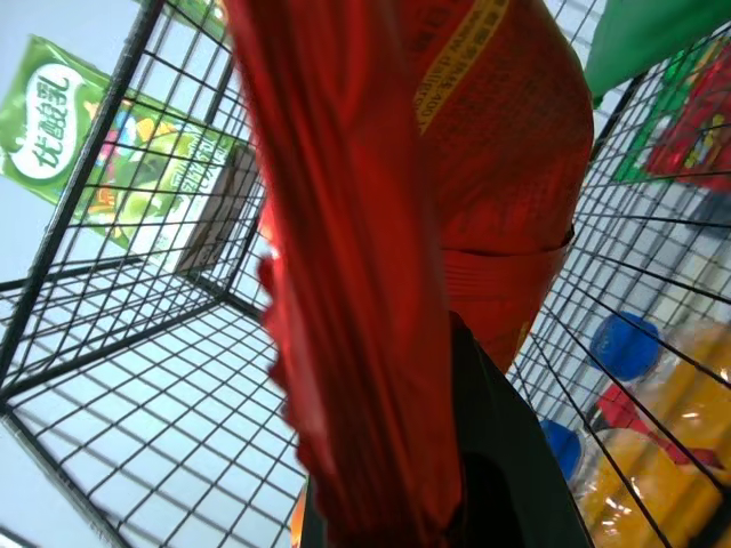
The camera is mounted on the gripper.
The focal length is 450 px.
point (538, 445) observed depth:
6.7 cm
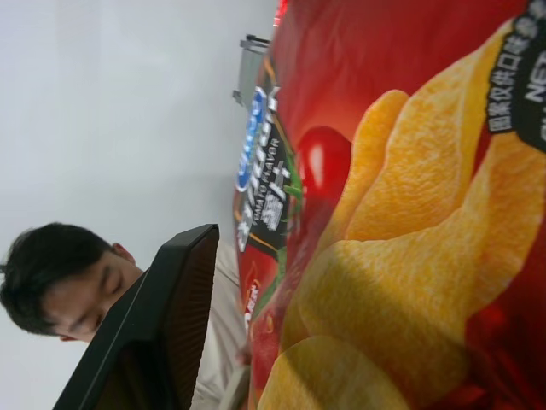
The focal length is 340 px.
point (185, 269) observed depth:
7.4 cm
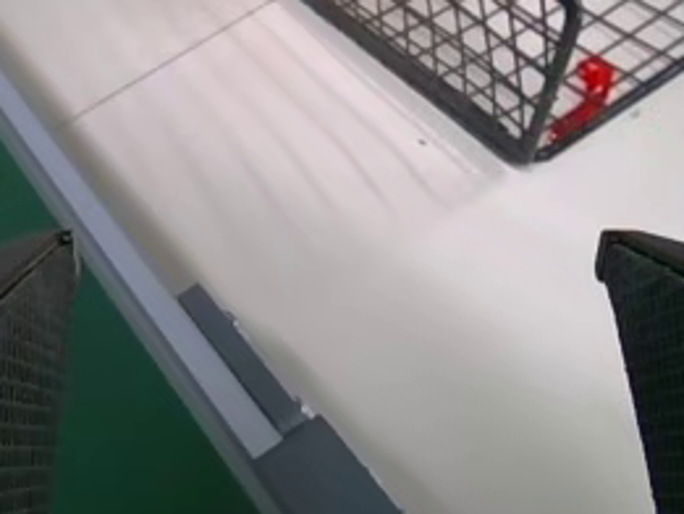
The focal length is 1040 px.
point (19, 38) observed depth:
36.5 cm
